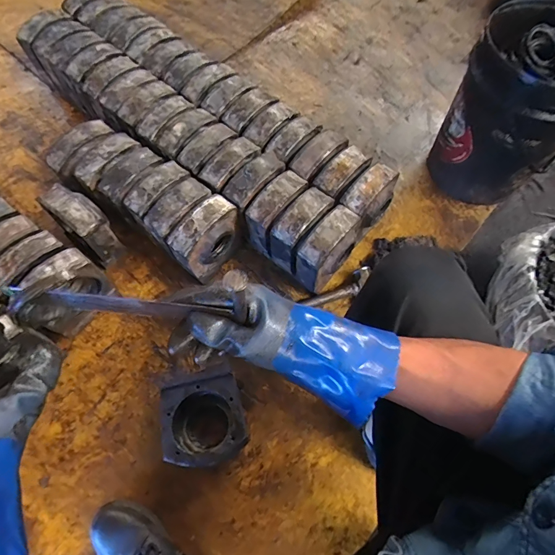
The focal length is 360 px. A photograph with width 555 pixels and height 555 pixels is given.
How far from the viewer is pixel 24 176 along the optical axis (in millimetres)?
1060

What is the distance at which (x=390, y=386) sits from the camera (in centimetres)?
33.2

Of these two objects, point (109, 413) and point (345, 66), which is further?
point (345, 66)

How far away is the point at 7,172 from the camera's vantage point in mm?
1059

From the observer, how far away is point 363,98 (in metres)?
1.330

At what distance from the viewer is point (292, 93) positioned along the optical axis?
4.209ft

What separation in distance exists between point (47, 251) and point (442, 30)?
214.8 cm

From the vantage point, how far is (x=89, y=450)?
780 mm

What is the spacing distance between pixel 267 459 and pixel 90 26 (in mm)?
1307

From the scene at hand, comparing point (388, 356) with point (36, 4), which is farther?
point (36, 4)

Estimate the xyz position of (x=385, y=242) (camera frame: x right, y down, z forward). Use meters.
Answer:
(0.291, -0.095, 0.981)

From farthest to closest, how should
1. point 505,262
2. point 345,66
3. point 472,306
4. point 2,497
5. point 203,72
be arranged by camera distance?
point 345,66
point 203,72
point 505,262
point 472,306
point 2,497

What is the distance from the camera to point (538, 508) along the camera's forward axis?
0.880ft

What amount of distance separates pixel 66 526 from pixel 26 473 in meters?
0.136

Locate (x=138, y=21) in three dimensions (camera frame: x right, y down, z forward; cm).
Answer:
(-41.3, -76.0, 107.7)

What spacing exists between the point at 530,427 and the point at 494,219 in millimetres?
907

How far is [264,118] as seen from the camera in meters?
0.933

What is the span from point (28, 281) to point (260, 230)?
0.490m

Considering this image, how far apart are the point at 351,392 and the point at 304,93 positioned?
1.203 m

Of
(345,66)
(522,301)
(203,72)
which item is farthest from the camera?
(345,66)

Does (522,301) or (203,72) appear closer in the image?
(522,301)

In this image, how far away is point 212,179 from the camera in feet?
2.817

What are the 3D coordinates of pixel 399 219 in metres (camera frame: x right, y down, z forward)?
(0.348, -0.167, 1.043)
